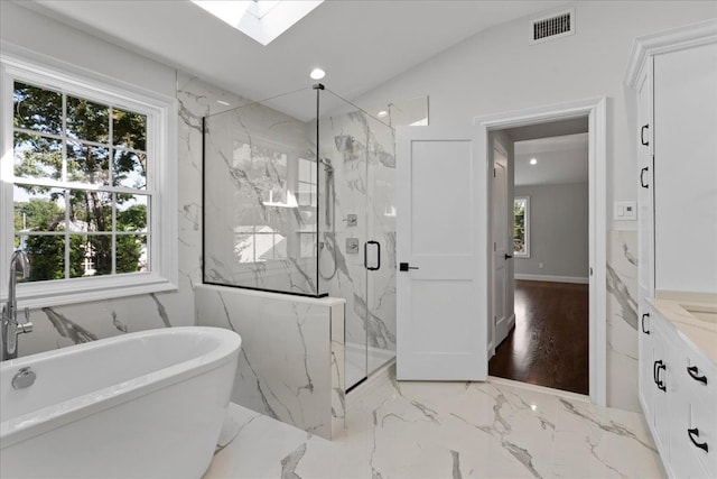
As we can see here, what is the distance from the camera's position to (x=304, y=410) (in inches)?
86.6

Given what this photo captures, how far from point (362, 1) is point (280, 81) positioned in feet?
2.92

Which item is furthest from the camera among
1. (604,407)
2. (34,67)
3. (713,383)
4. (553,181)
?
(553,181)

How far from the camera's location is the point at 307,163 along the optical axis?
8.04 ft

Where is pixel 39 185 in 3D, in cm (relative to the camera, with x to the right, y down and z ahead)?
(-178, -30, 207)

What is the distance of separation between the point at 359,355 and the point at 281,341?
37.5 inches

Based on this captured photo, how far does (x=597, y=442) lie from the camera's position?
2059mm

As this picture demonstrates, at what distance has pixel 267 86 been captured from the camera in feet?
9.72

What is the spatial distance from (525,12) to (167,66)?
258 cm

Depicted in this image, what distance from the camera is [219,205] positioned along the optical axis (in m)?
2.79

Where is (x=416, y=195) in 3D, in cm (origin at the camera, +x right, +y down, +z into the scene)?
(46, -35, 293)

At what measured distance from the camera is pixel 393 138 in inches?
128

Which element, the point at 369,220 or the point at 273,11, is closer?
the point at 273,11

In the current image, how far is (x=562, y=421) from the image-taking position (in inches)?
90.1

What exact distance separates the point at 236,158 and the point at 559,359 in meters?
3.27

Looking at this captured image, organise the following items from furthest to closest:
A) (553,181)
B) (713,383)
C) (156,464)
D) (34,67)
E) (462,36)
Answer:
1. (553,181)
2. (462,36)
3. (34,67)
4. (156,464)
5. (713,383)

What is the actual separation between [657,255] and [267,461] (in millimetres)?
2255

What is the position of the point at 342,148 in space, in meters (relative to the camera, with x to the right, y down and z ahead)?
(-0.12, -0.69, 2.80)

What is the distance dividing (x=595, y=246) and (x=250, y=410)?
8.39ft

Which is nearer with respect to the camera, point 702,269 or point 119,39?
point 702,269

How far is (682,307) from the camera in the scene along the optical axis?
67.8 inches

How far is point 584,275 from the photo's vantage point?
27.0 feet

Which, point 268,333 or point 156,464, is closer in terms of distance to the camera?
point 156,464
